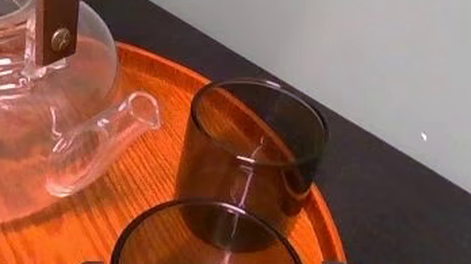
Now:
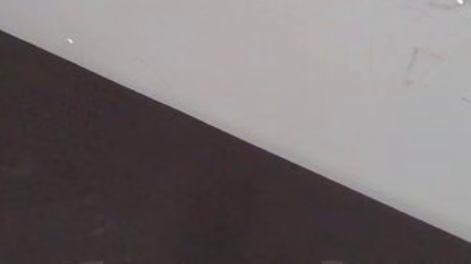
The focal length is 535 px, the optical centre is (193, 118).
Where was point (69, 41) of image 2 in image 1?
[424, 138]
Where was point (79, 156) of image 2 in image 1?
out of view
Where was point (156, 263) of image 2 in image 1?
out of view
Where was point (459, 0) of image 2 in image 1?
out of view
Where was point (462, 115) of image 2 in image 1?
out of view
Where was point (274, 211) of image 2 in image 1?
out of view
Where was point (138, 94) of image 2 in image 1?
out of view
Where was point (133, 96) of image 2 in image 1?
out of view
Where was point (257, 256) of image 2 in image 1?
out of view
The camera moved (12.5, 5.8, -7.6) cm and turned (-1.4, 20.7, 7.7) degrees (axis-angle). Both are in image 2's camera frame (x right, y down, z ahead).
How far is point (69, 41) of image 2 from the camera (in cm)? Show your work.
In image 1: (424, 138)
Lens distortion: small
Without the rotation = (424, 138) rotated by (1.4, -20.7, -7.7) degrees = (218, 108)
Disparity in x = 218 - 69 = 149 px
Pixels from centre = 218 - 193 = 25 px
Depth = (focal length * move right - pixels from centre * move ahead) / disparity = (535 * 12.5 - 25 * (-7.6)) / 149 = (6687.5 - (-190)) / 149 = 6877.5 / 149 = 46.2 cm
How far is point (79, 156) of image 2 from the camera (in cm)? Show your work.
In image 1: out of view, so can't triangulate
Depth by eye ≈ 35.5 cm
